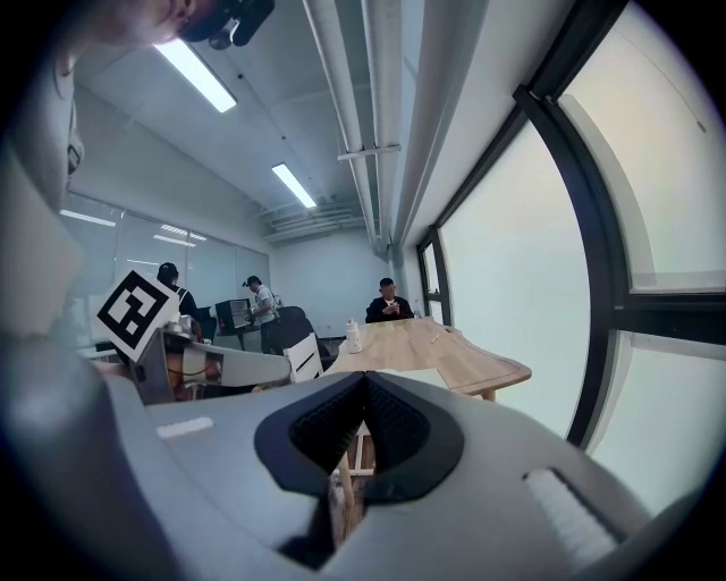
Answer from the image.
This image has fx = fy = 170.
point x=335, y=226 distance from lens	3.61 m
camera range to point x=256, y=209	3.36 m
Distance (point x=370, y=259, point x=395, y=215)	1.69 m
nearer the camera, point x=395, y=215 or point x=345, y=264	Point x=395, y=215
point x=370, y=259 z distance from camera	3.78 m
